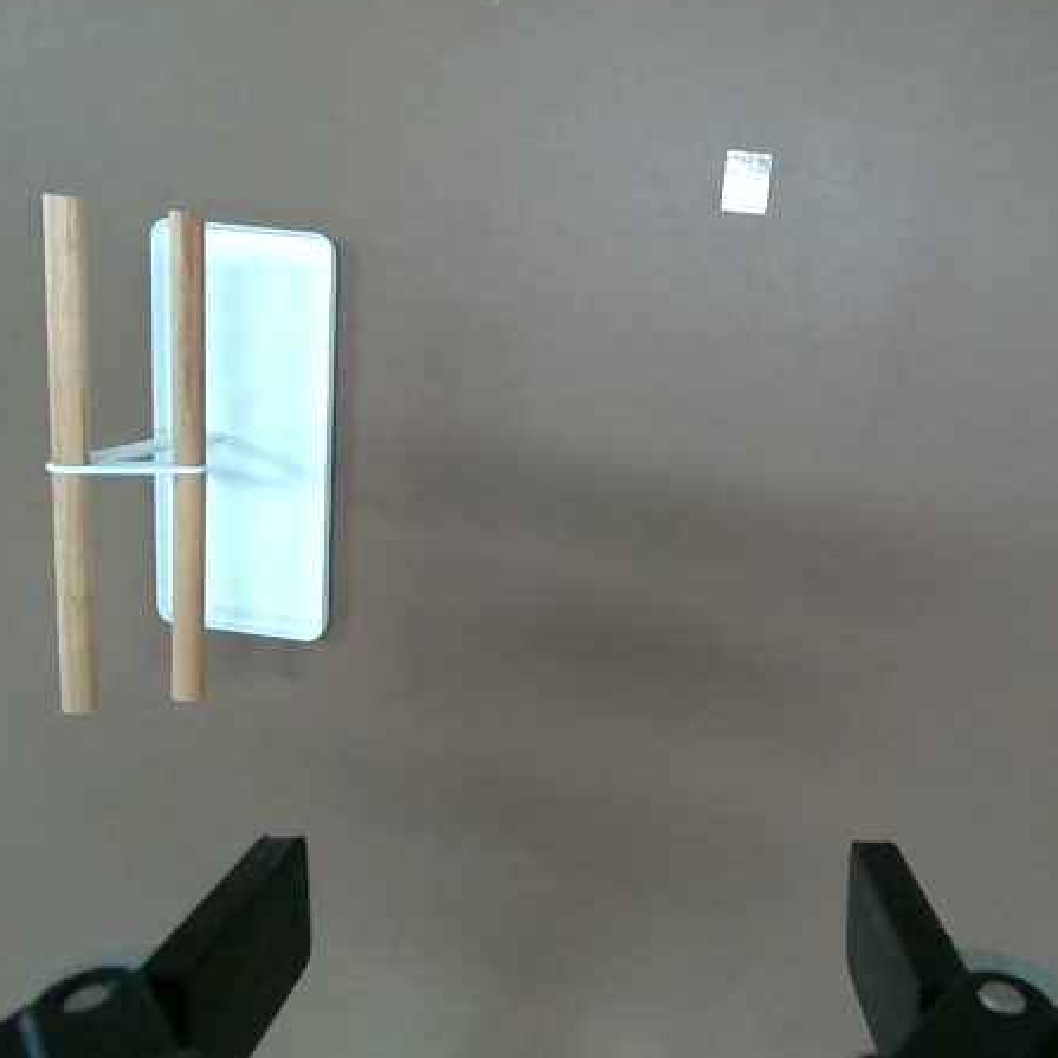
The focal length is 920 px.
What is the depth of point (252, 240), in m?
0.51
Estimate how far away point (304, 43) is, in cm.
49.2
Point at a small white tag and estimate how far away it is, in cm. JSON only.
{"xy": [744, 183], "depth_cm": 48.7}
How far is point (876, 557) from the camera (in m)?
0.52
